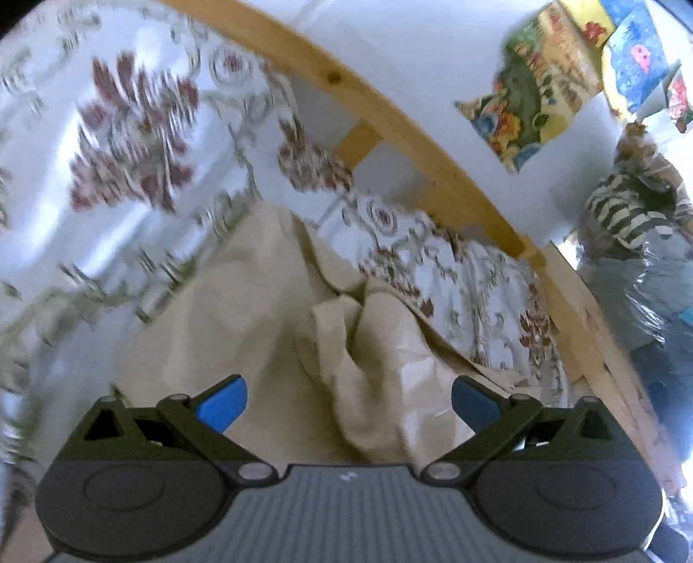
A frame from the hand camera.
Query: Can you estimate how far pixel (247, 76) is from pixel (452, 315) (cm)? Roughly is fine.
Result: About 44 centimeters
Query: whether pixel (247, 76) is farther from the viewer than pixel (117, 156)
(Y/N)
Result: Y
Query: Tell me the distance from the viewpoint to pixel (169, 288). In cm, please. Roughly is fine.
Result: About 20 centimeters
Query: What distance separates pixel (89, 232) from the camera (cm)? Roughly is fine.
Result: About 15 centimeters
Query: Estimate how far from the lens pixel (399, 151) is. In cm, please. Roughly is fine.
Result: About 51 centimeters
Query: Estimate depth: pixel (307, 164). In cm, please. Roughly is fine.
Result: About 43 centimeters
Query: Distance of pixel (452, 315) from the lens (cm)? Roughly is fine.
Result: About 47 centimeters
